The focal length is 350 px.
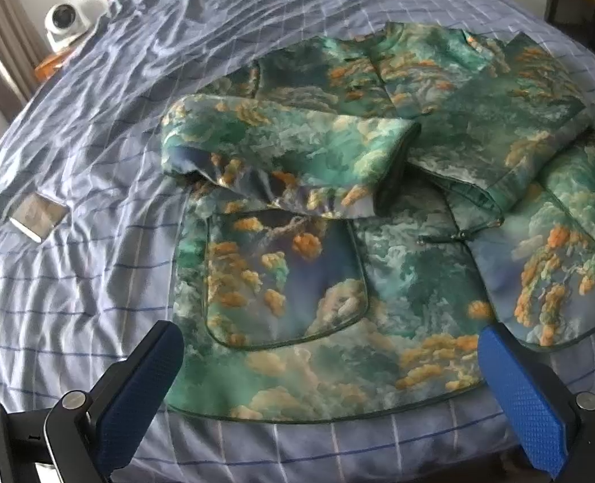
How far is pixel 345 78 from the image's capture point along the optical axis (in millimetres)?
467

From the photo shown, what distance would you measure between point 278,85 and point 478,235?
0.346 meters

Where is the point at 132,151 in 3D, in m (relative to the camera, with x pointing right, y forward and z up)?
(-0.249, 0.473, 0.130)

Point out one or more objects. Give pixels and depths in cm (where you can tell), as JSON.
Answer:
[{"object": "small card", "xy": [37, 216], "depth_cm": 45.4}, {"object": "bed", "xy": [102, 104]}, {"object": "green padded jacket", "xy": [388, 201], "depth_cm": 30.2}]

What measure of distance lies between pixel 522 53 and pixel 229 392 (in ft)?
1.813

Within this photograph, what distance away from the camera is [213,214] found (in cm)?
34.6

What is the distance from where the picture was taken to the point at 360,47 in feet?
1.666

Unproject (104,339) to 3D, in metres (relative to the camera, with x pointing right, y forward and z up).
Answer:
(-0.195, 0.306, -0.098)

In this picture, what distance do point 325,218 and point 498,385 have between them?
0.770ft

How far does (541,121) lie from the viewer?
0.291 meters

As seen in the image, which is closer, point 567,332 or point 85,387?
point 567,332

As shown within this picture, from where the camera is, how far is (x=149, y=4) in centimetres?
108.7

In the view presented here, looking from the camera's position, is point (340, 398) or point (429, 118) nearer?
point (340, 398)

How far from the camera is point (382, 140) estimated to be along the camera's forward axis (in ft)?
1.017

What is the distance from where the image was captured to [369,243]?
0.291 metres

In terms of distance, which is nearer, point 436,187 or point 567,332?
point 567,332

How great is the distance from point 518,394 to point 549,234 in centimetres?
21.2

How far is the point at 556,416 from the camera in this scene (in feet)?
0.192
